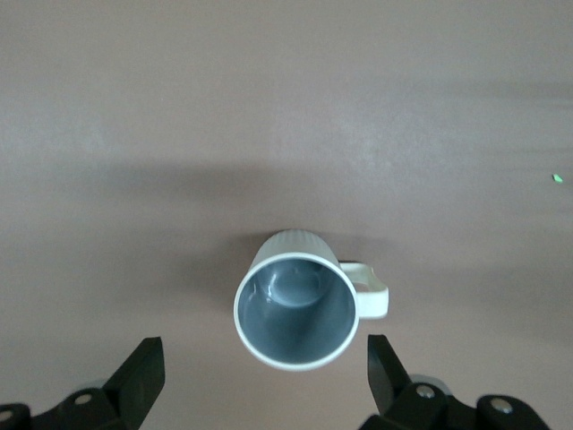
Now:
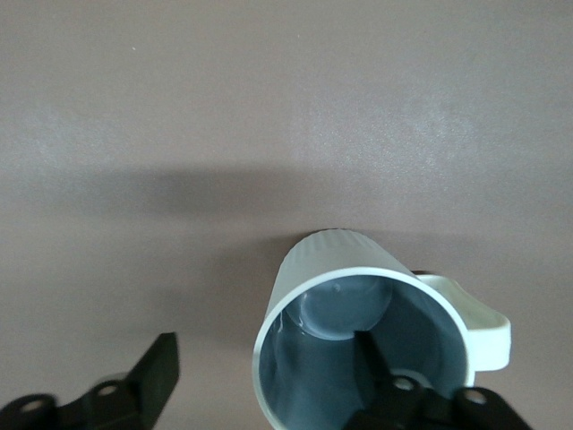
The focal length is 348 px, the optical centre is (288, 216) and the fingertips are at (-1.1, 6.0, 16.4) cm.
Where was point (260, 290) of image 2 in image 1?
[242, 269]
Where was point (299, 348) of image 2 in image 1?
[268, 310]
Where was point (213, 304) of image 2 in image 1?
[208, 277]
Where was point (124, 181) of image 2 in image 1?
[146, 176]
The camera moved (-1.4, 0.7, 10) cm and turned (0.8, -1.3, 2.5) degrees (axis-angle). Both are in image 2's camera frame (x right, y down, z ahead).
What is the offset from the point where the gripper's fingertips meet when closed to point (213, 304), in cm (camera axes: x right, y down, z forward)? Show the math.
Same point in image 1: (208, 277)
Lens distortion: small
With the camera's turn undone = (208, 277) rotated by (-0.8, 1.3, -2.5) degrees = (219, 285)
Shift in y = 285 - 304 = -19 px
Pixels from centre = 285 - 216 = 69 px
Depth = (focal length * move down - pixels from centre * move ahead) / shift = (348 * 0.7 - 69 * 10) / (-19) = (243.6 - 690) / (-19) = -446.4 / (-19) = 23.5 cm
Right of the camera = (x - centre x) * depth / focal length = (213 - 288) * 23.5 / 348 = -5.1 cm
Down from the camera = (y - centre y) * depth / focal length = (304 - 216) * 23.5 / 348 = 5.9 cm
From the fingertips = (right, down, depth) - fingertips = (-5.1, 5.9, 23.5) - (-1.1, 6.0, 16.4) = (-4.0, -0.1, 7.1) cm
Is that point where the fingertips would close? no
